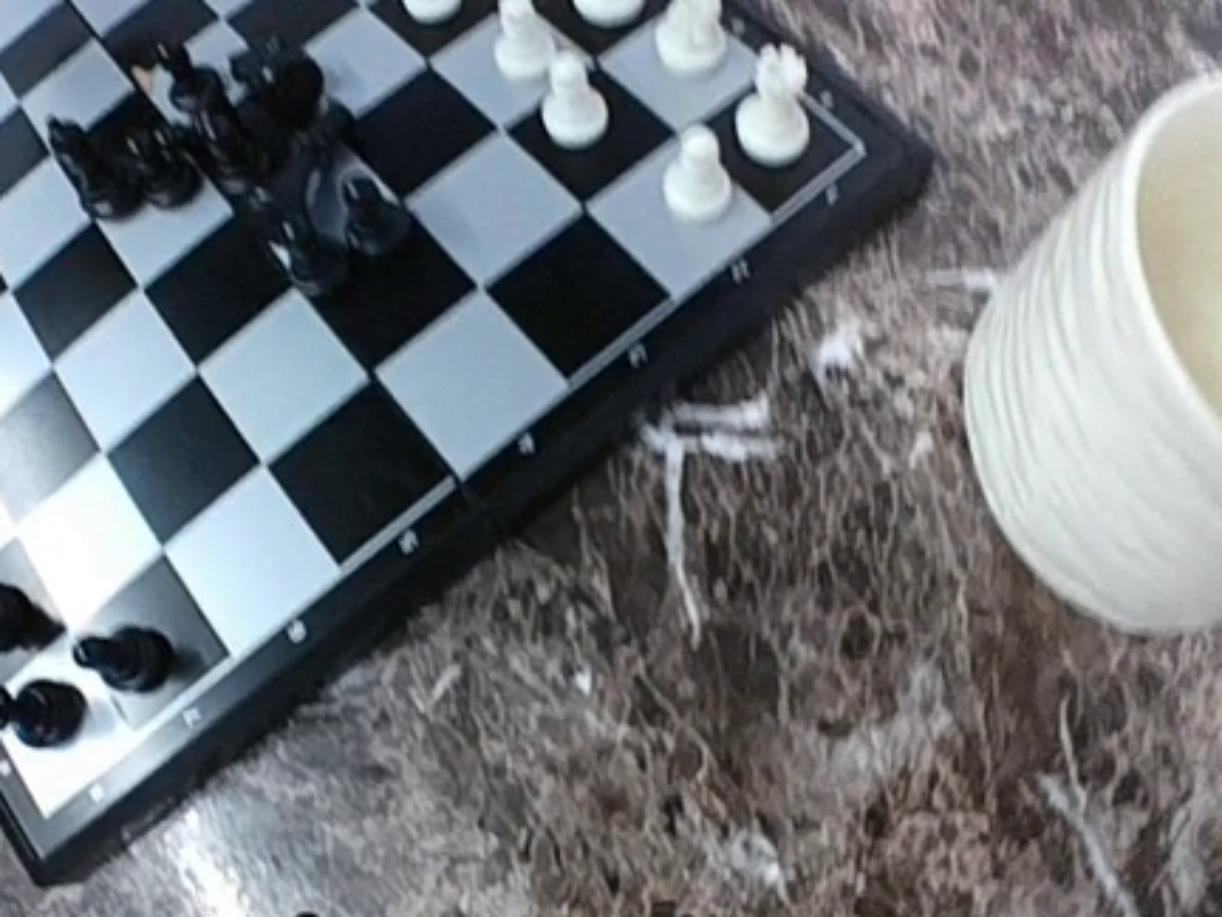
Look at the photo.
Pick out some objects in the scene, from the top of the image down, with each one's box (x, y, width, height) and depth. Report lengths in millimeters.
white chess piece: [735, 45, 77, 122], 214 mm
white chess piece: [540, 51, 68, 99], 225 mm
black chess piece: [48, 119, 96, 102], 240 mm
white chess piece: [662, 125, 71, 99], 214 mm
black chess piece: [339, 175, 74, 83], 226 mm
black chess piece: [74, 625, 101, 68], 206 mm

